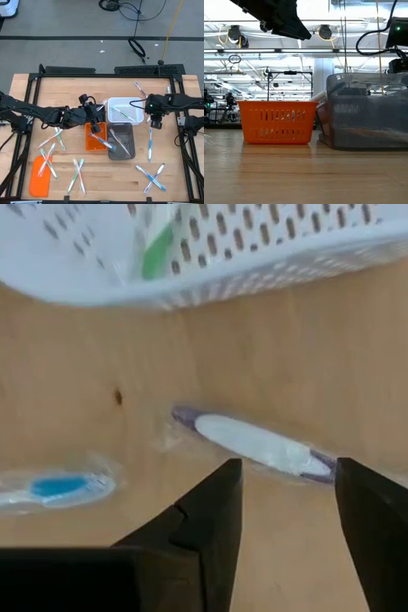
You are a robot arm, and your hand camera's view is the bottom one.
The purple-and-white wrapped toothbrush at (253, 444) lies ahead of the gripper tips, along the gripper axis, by 44 mm.
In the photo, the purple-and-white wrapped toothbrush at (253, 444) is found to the left of the gripper.
